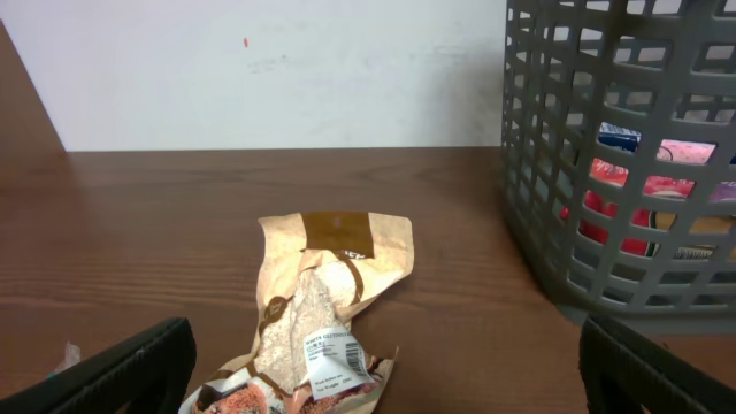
the brown packet L/R:
left
the brown packet distance along gripper axis (millimetres):
208
